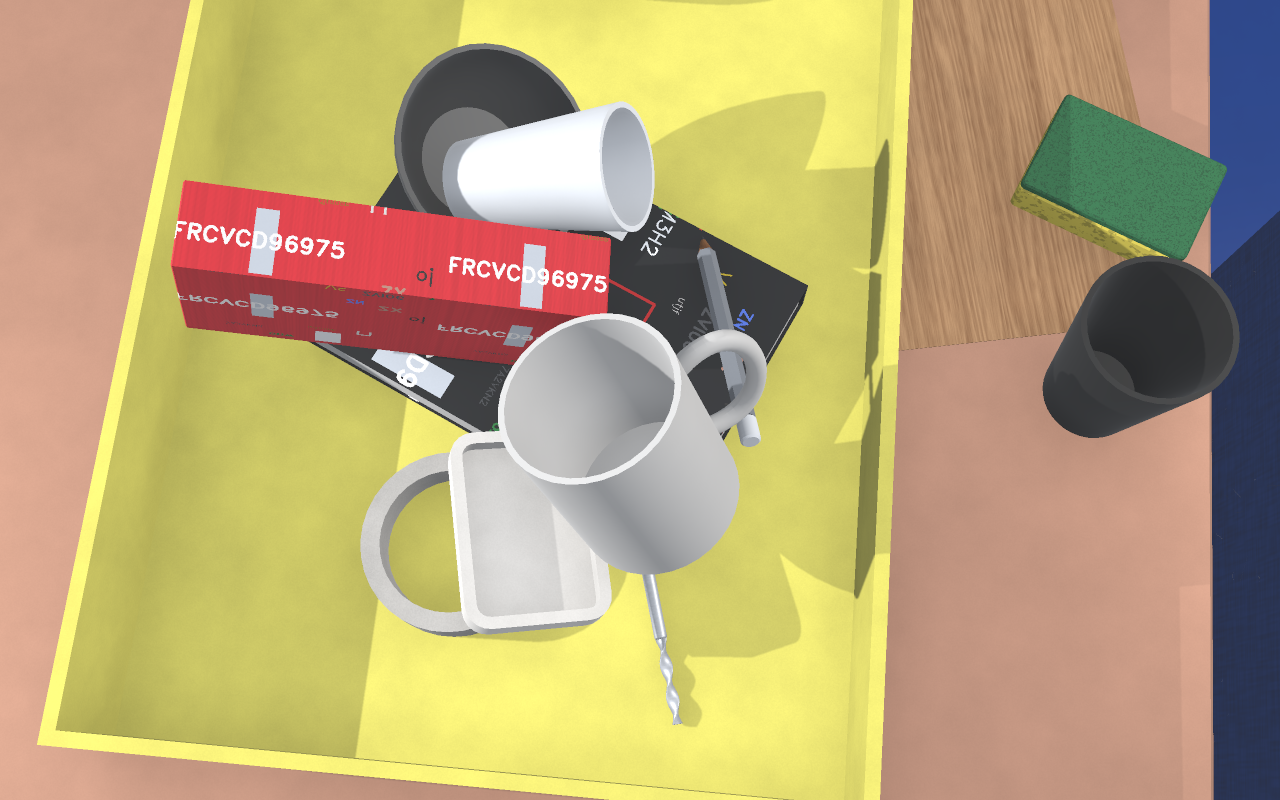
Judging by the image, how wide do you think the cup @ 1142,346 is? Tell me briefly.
The estimated width of the cup @ 1142,346 is 7.5 centimetres.

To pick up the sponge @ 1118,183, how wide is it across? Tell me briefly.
Edge to edge, the sponge @ 1118,183 spans 7.0 centimetres.

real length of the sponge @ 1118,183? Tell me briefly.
The real-world length of the sponge @ 1118,183 comes to approximately 9.9 centimetres.

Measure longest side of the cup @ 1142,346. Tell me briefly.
Based on the photo, the length of the cup @ 1142,346 is estimated at 10.6 centimetres.

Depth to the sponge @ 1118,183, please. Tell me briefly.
In this image, the depth of the sponge @ 1118,183 is roughly 75.5 centimetres.

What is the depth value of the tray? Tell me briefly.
The tray appears at a camera distance of 68.5 centimetres.

